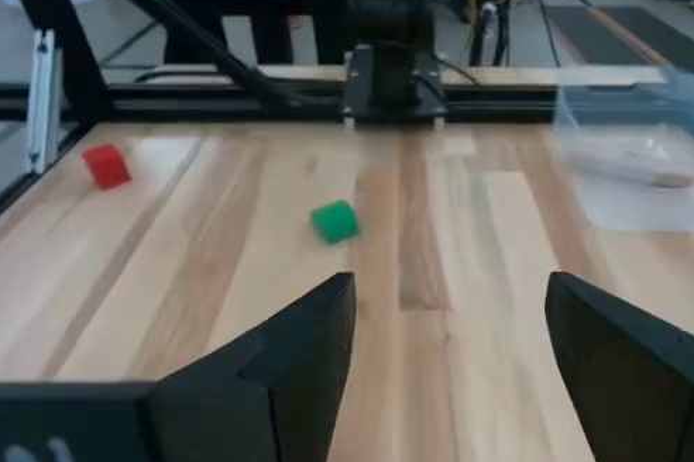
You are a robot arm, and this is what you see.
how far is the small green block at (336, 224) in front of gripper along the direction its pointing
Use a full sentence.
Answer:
Depth-wise, along the approach, the small green block at (336, 224) lies in front of the fingers by 268mm.
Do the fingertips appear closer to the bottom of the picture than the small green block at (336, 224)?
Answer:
Yes.
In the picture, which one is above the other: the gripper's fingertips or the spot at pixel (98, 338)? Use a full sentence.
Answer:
In the picture, the gripper's fingertips are above the spot at pixel (98, 338).
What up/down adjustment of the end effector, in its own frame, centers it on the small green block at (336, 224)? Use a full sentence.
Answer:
In the gripper frame, the vertical correction needed to align with the small green block at (336, 224) is 91mm down.
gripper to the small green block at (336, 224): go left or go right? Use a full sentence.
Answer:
To line up with the small green block at (336, 224), the gripper must shift left.
